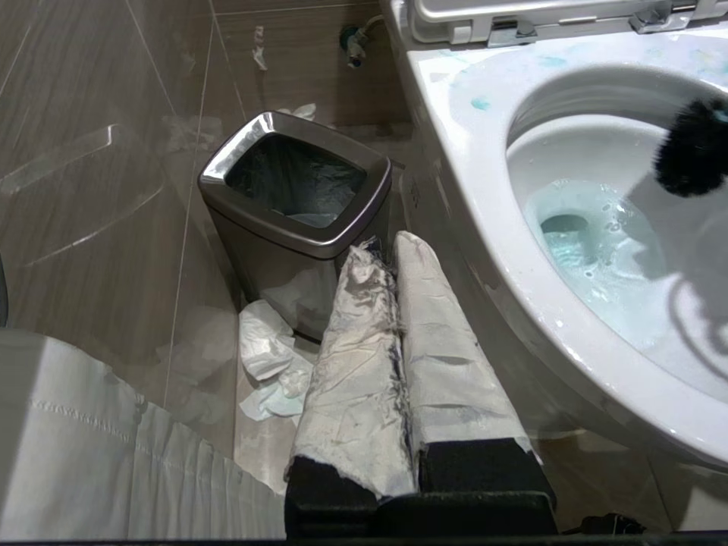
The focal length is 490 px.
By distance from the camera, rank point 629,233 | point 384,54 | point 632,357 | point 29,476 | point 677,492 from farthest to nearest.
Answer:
point 384,54
point 677,492
point 629,233
point 632,357
point 29,476

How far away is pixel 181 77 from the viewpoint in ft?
2.169

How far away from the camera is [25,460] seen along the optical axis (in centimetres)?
15.3

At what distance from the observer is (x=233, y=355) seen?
80.5cm

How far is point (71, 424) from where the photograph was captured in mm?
175

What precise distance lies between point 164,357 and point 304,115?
0.725m

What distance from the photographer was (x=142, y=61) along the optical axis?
1.737 feet

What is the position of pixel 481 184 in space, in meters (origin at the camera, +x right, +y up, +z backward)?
(0.109, 0.083, -0.469)

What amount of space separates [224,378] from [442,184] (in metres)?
0.453

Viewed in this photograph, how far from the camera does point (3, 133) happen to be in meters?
0.297

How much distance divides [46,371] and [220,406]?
575 millimetres

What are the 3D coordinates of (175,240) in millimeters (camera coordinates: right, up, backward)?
(-228, 39, -587)

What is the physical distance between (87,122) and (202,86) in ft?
1.311

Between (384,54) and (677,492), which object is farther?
(384,54)

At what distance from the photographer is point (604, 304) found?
0.598 metres

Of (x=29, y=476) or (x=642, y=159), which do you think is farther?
(x=642, y=159)

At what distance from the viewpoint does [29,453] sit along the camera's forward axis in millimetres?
155

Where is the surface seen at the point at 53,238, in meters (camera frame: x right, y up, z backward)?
(-0.221, 0.025, -0.341)

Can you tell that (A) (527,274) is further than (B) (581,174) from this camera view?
No

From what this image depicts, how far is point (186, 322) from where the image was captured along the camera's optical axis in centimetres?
59.8

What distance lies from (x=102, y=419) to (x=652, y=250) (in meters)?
0.622

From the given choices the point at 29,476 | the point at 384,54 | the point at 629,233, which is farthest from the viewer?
the point at 384,54

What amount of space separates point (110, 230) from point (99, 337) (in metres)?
0.098
